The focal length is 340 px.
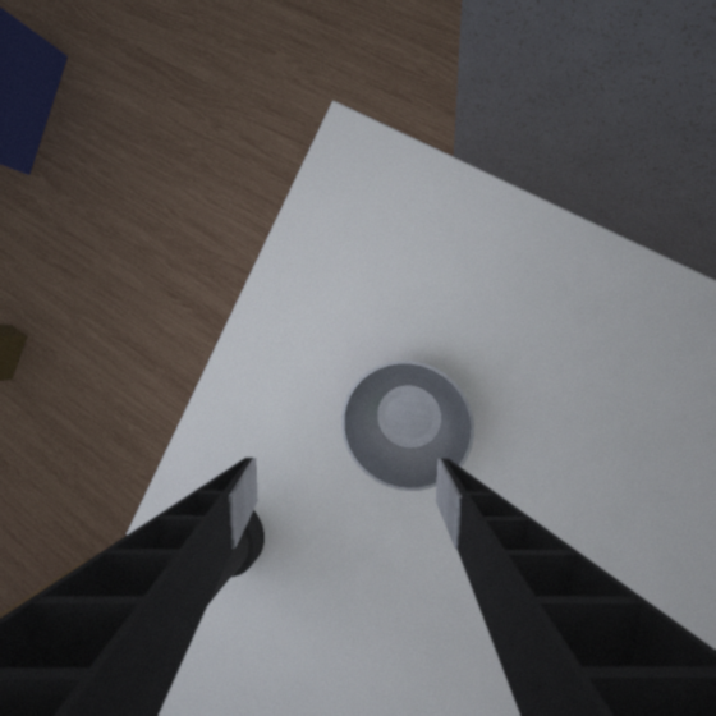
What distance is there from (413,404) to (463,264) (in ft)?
0.473

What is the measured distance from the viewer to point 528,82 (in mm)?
570

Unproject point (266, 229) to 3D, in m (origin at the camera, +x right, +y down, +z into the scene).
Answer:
(-0.297, -0.418, 1.121)

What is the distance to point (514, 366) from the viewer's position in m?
0.324

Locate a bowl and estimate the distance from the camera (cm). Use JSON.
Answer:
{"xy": [407, 423], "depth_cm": 34.8}

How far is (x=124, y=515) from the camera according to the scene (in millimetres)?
1357

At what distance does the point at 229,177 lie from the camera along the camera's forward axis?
1139 millimetres

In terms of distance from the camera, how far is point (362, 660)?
38.5cm

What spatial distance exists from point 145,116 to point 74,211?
448 millimetres

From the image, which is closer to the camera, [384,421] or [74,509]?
[384,421]

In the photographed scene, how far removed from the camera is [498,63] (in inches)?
22.33

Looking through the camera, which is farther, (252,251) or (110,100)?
(110,100)

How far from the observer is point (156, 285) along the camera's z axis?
1240 mm

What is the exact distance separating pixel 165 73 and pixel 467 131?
3.516 ft

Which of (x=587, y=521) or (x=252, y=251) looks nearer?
(x=587, y=521)

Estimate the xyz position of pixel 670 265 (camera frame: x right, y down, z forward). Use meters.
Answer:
(0.261, -0.078, 0.288)

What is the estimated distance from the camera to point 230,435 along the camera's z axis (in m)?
0.404

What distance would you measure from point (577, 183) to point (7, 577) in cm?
259.6
